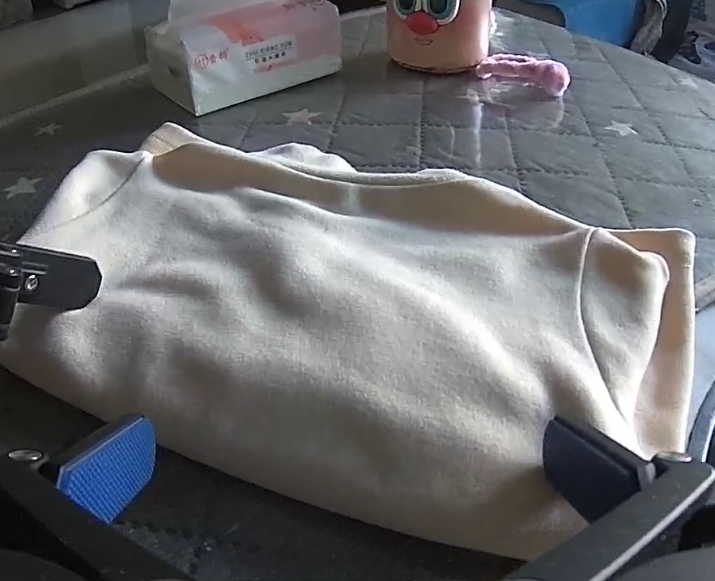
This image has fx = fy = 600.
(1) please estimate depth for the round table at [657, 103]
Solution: Approx. 16.2 in.
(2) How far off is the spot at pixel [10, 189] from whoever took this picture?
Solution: Approx. 12.8 in.
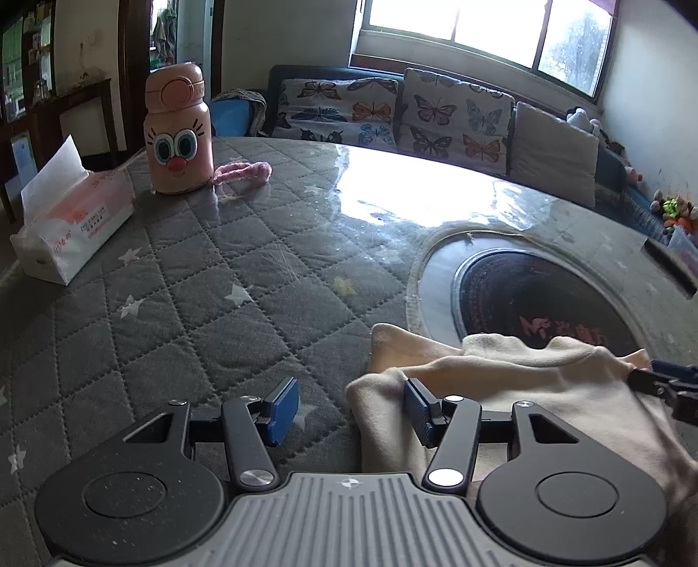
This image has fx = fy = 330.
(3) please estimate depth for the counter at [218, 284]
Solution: Approx. 9.3 in.
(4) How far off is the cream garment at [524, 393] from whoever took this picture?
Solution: Approx. 6.8 in.
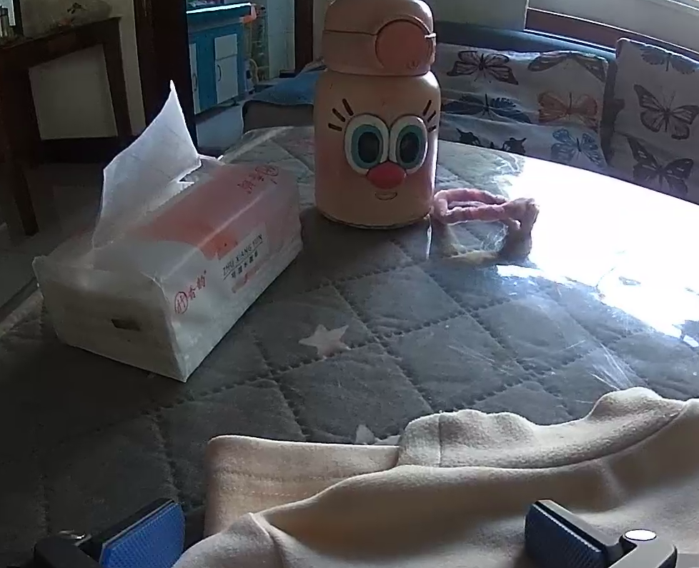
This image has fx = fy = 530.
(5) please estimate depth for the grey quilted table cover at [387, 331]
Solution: Approx. 10.3 in.
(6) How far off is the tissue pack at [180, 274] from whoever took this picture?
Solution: Approx. 8.4 in.
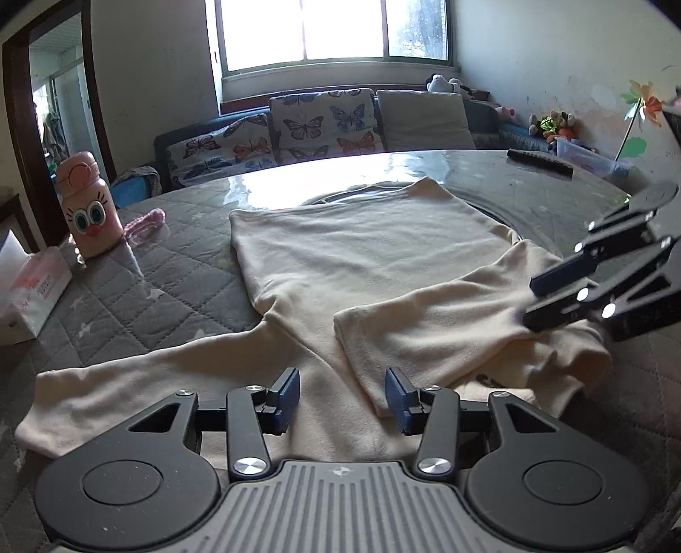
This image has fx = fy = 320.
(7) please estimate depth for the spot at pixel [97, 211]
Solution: Approx. 13.0 in.
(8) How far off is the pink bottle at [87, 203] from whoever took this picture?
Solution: Approx. 12.4 in.
